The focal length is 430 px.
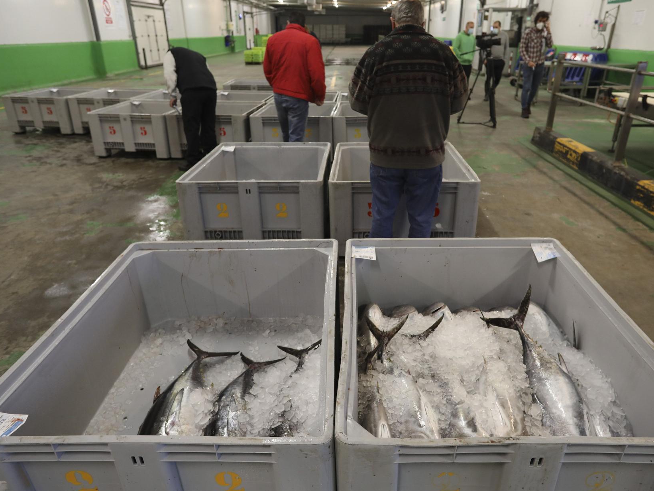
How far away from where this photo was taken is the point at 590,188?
4.97 m

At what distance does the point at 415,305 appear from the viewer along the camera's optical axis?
225 centimetres

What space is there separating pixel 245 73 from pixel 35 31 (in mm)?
6502

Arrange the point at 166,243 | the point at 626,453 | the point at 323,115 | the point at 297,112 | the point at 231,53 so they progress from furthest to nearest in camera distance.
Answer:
1. the point at 231,53
2. the point at 323,115
3. the point at 297,112
4. the point at 166,243
5. the point at 626,453

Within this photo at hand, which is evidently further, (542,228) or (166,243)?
(542,228)

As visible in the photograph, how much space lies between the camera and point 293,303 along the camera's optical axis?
2289mm

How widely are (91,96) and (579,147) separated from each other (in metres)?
7.54

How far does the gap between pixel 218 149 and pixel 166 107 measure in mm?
3641

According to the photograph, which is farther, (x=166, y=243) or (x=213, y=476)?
(x=166, y=243)

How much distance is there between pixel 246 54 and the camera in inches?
743

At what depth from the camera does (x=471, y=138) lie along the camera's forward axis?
7201mm

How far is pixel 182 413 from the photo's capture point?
1.70 m

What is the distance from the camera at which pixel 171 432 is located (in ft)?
5.26

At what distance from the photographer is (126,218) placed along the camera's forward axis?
441 cm

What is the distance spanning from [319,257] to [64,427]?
4.04ft

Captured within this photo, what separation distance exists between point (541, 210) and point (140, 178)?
4755 mm

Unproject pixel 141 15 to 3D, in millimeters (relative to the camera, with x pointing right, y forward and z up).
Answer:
(-6990, 16559, 8694)

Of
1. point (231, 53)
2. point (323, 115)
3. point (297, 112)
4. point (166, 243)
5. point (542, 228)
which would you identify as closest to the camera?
point (166, 243)

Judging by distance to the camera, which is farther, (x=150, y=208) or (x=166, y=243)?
(x=150, y=208)

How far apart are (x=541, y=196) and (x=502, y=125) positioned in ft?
12.5

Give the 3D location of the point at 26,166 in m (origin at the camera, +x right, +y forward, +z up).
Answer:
(-4.15, 6.10, 1.10)

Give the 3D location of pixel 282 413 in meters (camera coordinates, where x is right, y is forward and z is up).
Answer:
(-0.17, 1.64, -0.63)

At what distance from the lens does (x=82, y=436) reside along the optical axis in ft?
3.63
